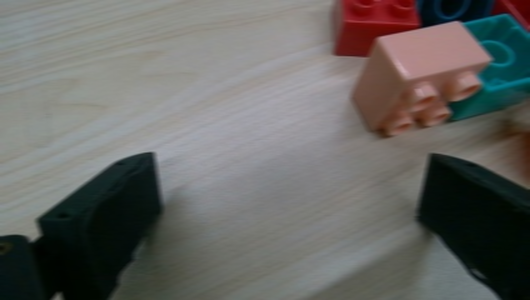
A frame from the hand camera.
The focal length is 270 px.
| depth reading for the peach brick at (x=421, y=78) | 8.3 cm |
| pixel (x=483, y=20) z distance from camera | 10.5 cm |
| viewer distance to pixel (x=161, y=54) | 13.1 cm |
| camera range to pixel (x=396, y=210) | 9.7 cm |
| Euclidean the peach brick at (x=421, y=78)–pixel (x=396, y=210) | 4.6 cm |
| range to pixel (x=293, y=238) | 9.3 cm |
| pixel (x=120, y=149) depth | 10.9 cm |
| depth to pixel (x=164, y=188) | 10.2 cm |
